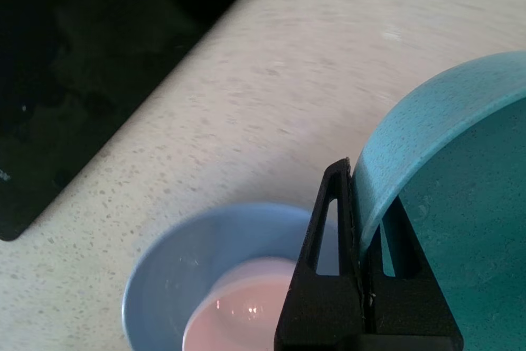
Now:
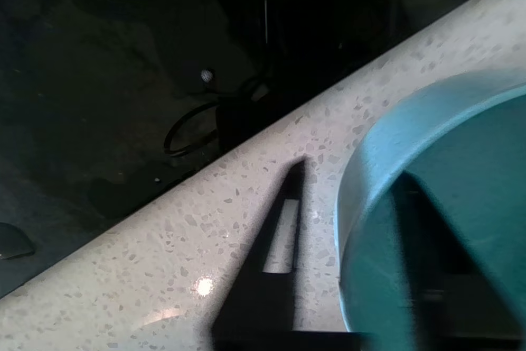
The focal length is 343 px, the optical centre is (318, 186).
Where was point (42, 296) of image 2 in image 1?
[112, 151]
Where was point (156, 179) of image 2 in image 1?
[172, 49]
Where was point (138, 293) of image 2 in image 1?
[172, 139]
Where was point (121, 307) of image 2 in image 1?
[162, 153]
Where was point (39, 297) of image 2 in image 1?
[110, 152]
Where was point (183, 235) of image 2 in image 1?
[194, 89]
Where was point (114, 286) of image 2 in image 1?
[156, 135]
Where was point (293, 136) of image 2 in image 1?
[248, 8]
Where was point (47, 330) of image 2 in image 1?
[117, 179]
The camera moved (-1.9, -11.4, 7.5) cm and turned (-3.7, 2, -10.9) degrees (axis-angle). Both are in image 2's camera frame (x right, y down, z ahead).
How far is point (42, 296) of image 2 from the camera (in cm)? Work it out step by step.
In image 1: (112, 151)
Lens distortion: too large to triangulate
Estimated depth ~ 14.7 cm
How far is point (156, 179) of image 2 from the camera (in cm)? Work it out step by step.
In image 1: (172, 49)
Lens distortion: small
Corrected for the turn = (172, 49) rotated by (3.7, -2, 10.9) degrees = (185, -7)
Disparity in y = -7 - 179 = -186 px
Pixels from centre = -7 - 186 = -193 px
Depth = (focal length * move down - pixels from centre * move ahead) / disparity = (343 * (-11.4) - (-193) * 7.5) / (-186) = (-3910.2 - (-1447.5)) / (-186) = -2462.7 / (-186) = 13.2 cm
